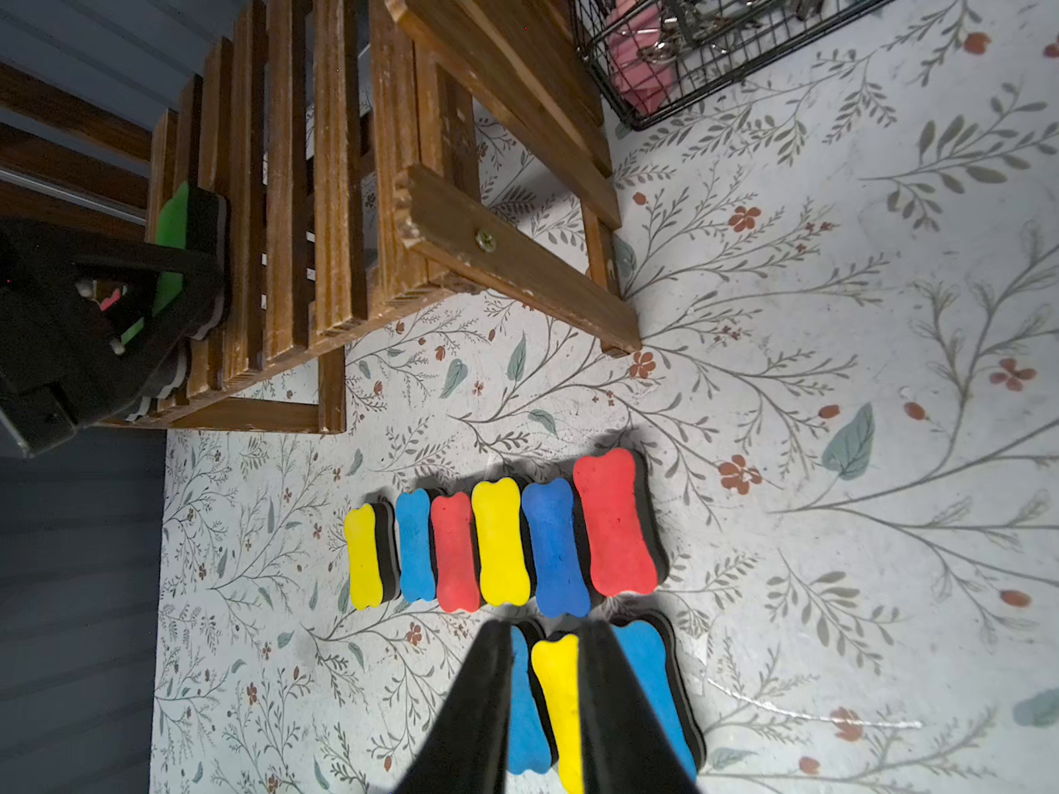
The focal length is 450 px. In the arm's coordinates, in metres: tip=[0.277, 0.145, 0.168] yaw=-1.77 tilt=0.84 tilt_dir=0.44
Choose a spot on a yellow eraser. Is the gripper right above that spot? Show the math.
Yellow eraser: at (495, 497)
Going straight down, the gripper lands at: (724, 547)
Gap right in the image ≈ -0.133 m
Gap up in the image ≈ 0.019 m
Image right, in the arm's axes = (cos(yaw), sin(yaw)) = (cos(-1.77), sin(-1.77)) = (-0.198, -0.980)
Image up, in the arm's axes = (-sin(yaw), cos(yaw)) = (0.980, -0.198)
Move = gap right × image right + gap up × image up = -0.133 × (-0.198, -0.980) + 0.019 × (0.980, -0.198) = (0.045, 0.127) m
Target = tip + move = (0.277, 0.145) + (0.045, 0.127) = (0.322, 0.272) m
Length of the move = √(0.045² + 0.127²) = 0.135 m
Lined up (within 0.02 m)? 0.135 ≥ 0.02, so no
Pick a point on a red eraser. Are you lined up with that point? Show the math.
Red eraser: at (609, 478)
Going straight down, the gripper lands at: (724, 547)
Gap right in the image ≈ -0.053 m
Gap up in the image ≈ 0.032 m
Image right, in the arm's axes = (cos(yaw), sin(yaw)) = (cos(-1.77), sin(-1.77)) = (-0.198, -0.980)
Image up, in the arm's axes = (-sin(yaw), cos(yaw)) = (0.980, -0.198)
Move = gap right × image right + gap up × image up = -0.053 × (-0.198, -0.980) + 0.032 × (0.980, -0.198) = (0.042, 0.046) m
Target = tip + move = (0.277, 0.145) + (0.042, 0.046) = (0.319, 0.191) m
Length of the move = √(0.042² + 0.046²) = 0.062 m
Lined up (within 0.02 m)? 0.062 ≥ 0.02, so no
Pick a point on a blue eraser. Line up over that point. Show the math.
Blue eraser: at (548, 500)
Going straight down, the gripper lands at: (724, 547)
Gap right in the image ≈ -0.093 m
Gap up in the image ≈ 0.019 m
Image right, in the arm's axes = (cos(yaw), sin(yaw)) = (cos(-1.77), sin(-1.77)) = (-0.198, -0.980)
Image up, in the arm's axes = (-sin(yaw), cos(yaw)) = (0.980, -0.198)
Move = gap right × image right + gap up × image up = -0.093 × (-0.198, -0.980) + 0.019 × (0.980, -0.198) = (0.037, 0.087) m
Target = tip + move = (0.277, 0.145) + (0.037, 0.087) = (0.314, 0.232) m
Length of the move = √(0.037² + 0.087²) = 0.095 m
Lined up before the move (within 0.02 m)? 0.095 ≥ 0.02, so no
